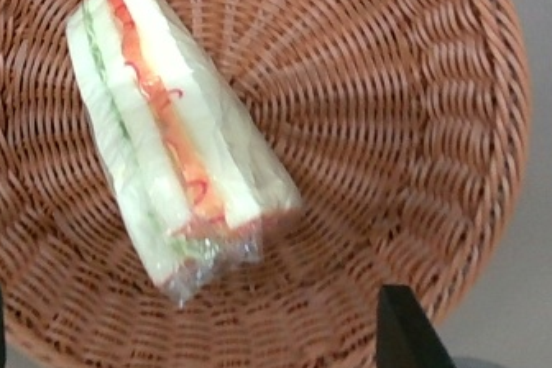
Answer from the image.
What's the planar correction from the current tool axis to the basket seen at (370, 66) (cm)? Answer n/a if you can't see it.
right: 7.8 and up: 3.7
